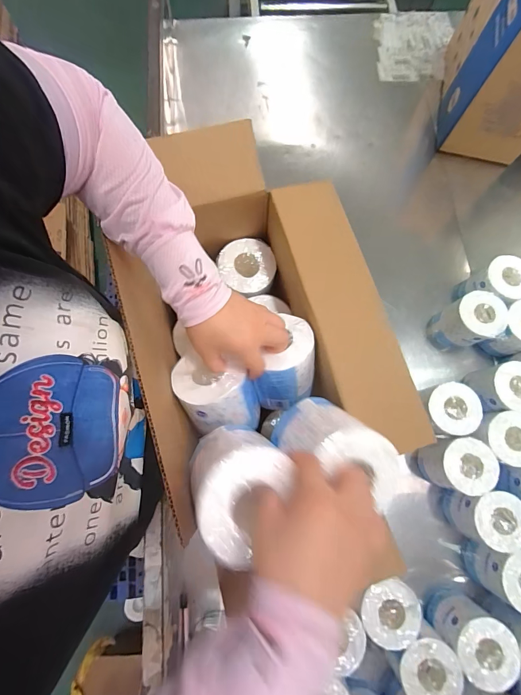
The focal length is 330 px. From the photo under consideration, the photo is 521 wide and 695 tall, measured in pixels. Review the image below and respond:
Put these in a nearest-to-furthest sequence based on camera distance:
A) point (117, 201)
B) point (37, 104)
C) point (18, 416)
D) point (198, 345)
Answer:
point (18, 416) < point (37, 104) < point (117, 201) < point (198, 345)

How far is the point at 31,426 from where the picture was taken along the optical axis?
8.17 inches

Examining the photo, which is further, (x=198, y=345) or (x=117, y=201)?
(x=198, y=345)

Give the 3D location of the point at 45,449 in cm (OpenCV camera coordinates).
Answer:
(-13.7, 6.5, 21.2)

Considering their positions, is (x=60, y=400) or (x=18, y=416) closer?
(x=18, y=416)

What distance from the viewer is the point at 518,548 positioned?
1.935 ft

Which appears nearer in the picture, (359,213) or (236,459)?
(236,459)

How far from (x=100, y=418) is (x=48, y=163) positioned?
0.619 feet

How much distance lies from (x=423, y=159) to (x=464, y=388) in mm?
702

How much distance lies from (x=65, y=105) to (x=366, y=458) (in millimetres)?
392

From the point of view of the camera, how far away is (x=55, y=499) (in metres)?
0.20

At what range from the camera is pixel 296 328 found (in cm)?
45.9

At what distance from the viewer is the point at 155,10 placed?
0.84 m

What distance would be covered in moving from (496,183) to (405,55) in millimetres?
517

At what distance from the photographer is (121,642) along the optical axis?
122.4 cm

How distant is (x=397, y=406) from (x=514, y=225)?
0.78 meters

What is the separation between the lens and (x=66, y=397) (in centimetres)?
22.8

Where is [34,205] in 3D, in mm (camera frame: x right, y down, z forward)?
(-156, -98, 227)

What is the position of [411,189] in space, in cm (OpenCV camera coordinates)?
(44.4, -46.6, 98.8)

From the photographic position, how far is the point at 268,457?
29.9 cm

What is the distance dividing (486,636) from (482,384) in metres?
0.43

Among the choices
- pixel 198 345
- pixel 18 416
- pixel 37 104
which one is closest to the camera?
pixel 18 416

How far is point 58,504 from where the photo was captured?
203 mm
